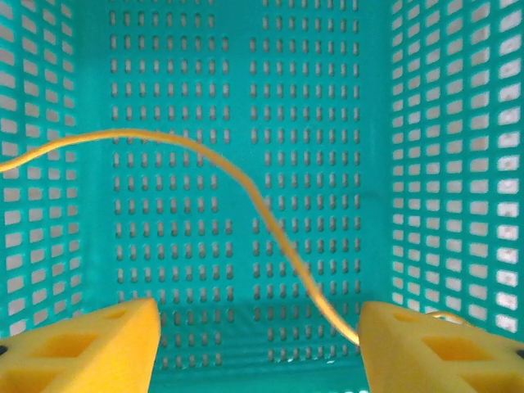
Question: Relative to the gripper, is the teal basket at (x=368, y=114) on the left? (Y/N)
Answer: N

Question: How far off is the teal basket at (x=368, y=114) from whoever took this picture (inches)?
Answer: 8.7 inches

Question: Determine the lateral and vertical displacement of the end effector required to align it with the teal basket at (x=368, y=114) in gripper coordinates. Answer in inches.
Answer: right 3.0 inches / up 1.1 inches

